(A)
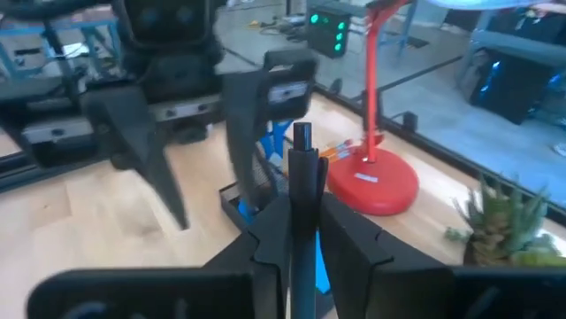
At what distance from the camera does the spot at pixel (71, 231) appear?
38.0 cm
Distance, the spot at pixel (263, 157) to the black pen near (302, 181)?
29.9 cm
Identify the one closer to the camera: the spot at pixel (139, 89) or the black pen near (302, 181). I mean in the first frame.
The black pen near (302, 181)
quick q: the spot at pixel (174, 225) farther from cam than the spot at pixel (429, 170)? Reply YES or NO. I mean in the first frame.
NO
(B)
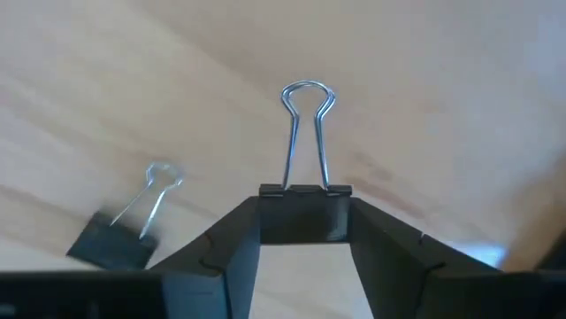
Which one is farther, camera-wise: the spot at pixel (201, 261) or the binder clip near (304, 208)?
The binder clip near (304, 208)
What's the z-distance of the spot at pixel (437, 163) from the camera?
16.9 cm
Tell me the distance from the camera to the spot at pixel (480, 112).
16.5 cm
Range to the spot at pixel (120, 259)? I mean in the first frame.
35.3 cm
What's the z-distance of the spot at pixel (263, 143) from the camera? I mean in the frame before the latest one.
39.4 cm
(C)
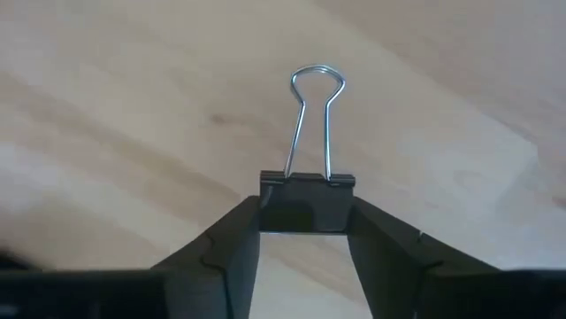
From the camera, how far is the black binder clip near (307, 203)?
9.4 cm
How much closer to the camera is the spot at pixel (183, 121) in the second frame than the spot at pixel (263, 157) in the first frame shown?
26.5 cm
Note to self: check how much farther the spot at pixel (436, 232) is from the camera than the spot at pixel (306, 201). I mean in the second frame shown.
8.9 cm
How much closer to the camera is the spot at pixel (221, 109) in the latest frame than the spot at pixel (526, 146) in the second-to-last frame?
5.0 cm
